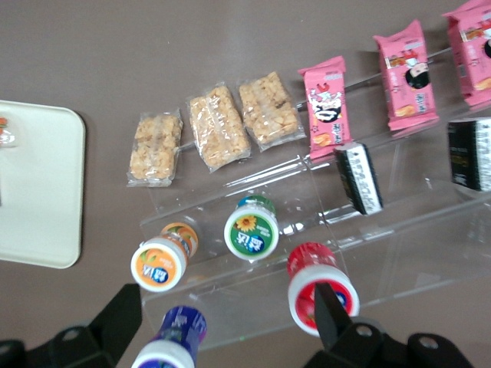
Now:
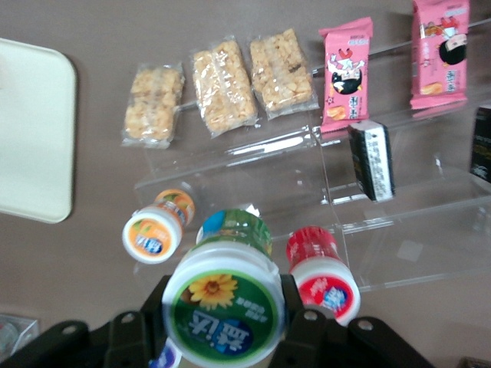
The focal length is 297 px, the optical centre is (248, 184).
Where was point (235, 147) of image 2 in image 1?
[233, 180]
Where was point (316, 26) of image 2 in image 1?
[296, 68]
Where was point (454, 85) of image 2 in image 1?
[424, 106]
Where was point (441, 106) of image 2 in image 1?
[417, 126]
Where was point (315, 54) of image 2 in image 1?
[298, 91]
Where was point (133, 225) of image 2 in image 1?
[140, 256]
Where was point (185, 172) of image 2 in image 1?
[187, 206]
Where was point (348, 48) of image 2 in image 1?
[325, 83]
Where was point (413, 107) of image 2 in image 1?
[391, 129]
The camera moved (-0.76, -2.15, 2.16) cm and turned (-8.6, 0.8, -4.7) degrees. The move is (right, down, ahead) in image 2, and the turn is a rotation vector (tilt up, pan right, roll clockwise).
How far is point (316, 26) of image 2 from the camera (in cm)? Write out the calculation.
Same point in image 1: (296, 68)
Lens distortion: small
With the camera's turn undone = (296, 68) rotated by (8.6, -0.8, 4.7) degrees = (307, 18)
Shift in x = 307 - 316 = -9 px, too small to triangulate
Depth ~ 37.9 cm
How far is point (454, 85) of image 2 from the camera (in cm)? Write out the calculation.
Same point in image 1: (424, 106)
Lens distortion: small
With the camera's turn undone = (424, 106) rotated by (8.6, -0.8, 4.7) degrees = (435, 72)
Shift in x = 435 - 454 = -19 px
Pixels from centre = 435 - 248 = 187 px
Depth = (focal length * move right - pixels from centre * move ahead) / shift = (297 * (-0.76) - 187 * 2.16) / (-19) = (-225.72 - 403.92) / (-19) = -629.64 / (-19) = 33.1 cm
